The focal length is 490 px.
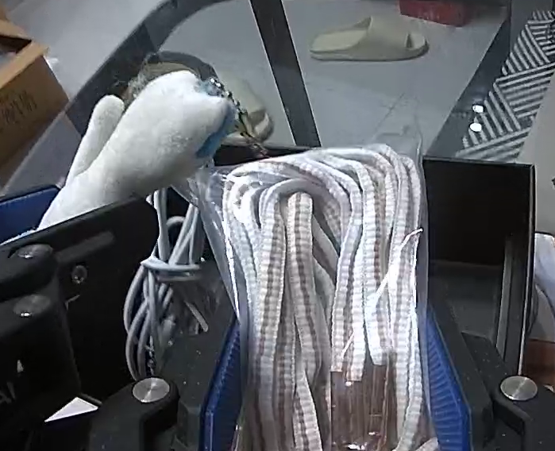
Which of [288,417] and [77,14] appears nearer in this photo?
[288,417]

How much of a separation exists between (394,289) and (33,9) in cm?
225.7

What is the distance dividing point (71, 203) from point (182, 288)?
0.227ft

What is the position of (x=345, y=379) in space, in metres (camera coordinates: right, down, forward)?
(0.015, 0.035, 0.107)

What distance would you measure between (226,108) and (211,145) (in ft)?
0.04

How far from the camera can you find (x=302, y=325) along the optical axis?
0.11 m

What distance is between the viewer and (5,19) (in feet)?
3.92

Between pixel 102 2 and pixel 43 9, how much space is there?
0.39 metres

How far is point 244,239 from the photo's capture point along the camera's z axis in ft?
0.38

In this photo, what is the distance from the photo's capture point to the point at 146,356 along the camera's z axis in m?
0.19

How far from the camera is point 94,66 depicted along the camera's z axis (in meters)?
1.34

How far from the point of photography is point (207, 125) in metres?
0.13

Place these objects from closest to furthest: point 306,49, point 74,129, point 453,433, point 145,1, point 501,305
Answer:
point 453,433
point 501,305
point 74,129
point 306,49
point 145,1

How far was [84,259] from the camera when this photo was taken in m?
0.11

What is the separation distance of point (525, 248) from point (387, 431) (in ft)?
0.26

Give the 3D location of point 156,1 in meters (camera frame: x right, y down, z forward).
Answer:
(-0.435, -0.752, 1.514)

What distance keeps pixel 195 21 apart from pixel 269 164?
431 mm

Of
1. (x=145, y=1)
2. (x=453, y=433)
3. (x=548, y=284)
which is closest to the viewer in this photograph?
(x=453, y=433)

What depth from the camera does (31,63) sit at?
98.0 centimetres

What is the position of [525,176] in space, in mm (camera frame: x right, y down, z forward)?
(88, -16, 157)

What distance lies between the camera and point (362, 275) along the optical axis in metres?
0.11

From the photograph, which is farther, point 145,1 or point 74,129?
point 145,1
